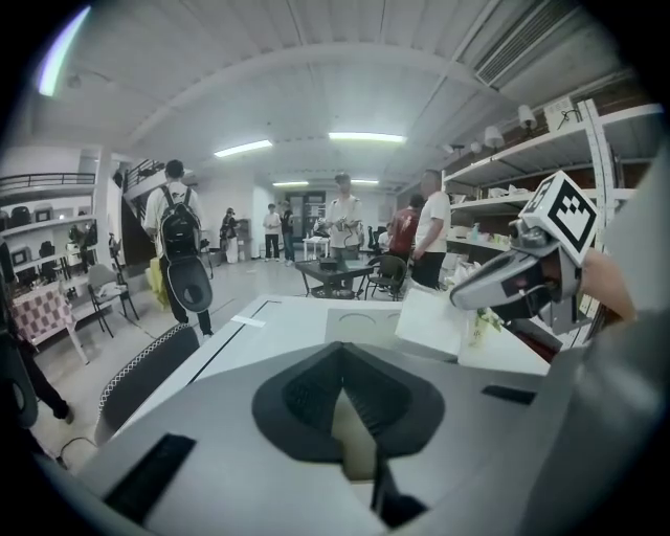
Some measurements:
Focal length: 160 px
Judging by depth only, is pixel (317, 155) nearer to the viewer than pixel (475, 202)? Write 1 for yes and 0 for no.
0
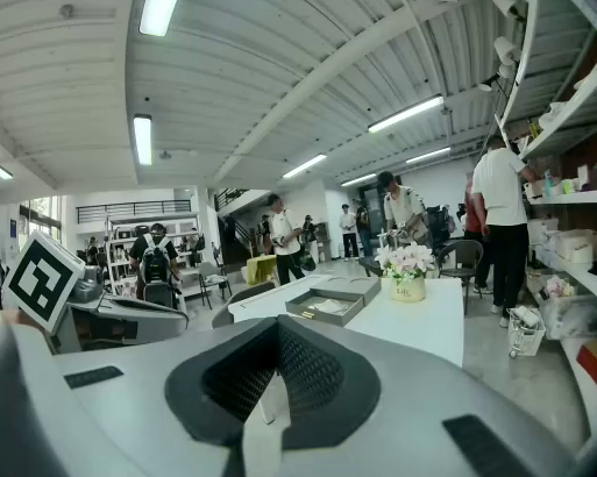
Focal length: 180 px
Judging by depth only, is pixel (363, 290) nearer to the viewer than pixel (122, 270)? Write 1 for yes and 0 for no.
1
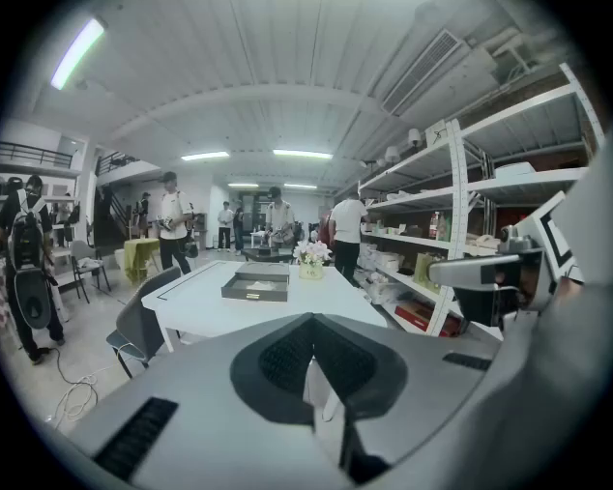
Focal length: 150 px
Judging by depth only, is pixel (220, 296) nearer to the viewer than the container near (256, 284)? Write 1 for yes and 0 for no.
1
